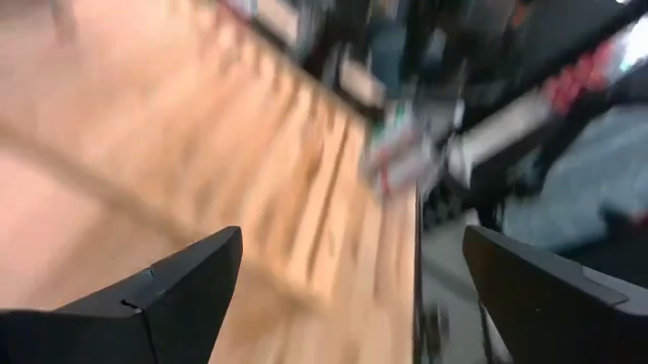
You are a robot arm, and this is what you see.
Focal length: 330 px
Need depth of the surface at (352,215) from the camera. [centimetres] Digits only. 60.6
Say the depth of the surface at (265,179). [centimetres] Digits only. 52.5
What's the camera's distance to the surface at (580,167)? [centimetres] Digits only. 213.2
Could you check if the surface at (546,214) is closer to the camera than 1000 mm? no
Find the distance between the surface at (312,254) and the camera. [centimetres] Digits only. 51.0
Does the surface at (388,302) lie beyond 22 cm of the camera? yes
